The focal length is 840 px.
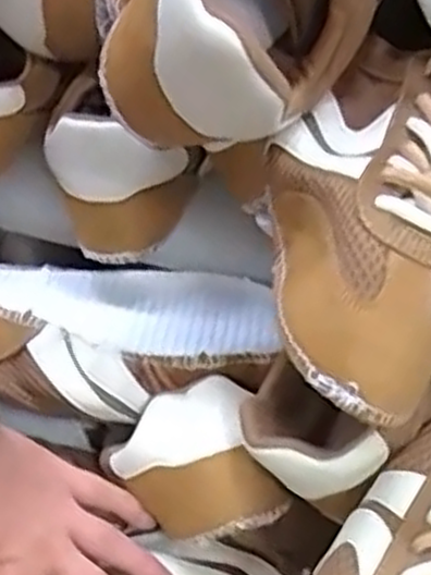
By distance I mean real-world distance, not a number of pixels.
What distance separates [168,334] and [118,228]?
0.066 metres

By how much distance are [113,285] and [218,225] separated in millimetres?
73

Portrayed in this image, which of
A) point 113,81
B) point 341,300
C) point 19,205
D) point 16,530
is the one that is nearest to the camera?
point 341,300

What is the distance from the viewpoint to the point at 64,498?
0.415 metres

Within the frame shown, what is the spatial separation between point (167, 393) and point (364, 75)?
184 millimetres

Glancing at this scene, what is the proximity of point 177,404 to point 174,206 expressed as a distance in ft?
0.381

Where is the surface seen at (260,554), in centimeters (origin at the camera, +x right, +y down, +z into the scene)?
(2.4, 14.3, 44.7)

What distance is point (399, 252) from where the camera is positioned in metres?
0.309

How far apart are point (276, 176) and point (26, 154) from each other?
0.636 ft

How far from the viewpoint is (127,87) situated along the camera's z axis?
34.1 centimetres

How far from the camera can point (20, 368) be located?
1.497 feet

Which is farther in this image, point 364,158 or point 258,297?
point 258,297

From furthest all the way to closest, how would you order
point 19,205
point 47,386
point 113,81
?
point 19,205 → point 47,386 → point 113,81

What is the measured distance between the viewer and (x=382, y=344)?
0.958 feet

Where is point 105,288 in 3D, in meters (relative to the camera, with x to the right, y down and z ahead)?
(-0.066, 0.000, 0.506)

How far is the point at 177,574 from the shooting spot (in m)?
0.433

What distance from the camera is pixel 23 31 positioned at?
46.5cm

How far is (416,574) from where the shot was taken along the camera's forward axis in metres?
0.332

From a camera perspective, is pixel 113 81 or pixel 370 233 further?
pixel 113 81

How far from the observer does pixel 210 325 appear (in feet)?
1.579

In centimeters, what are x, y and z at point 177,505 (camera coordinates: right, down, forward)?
(-1.9, 10.9, 41.6)

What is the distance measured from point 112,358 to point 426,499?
7.38 inches

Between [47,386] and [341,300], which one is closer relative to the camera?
[341,300]
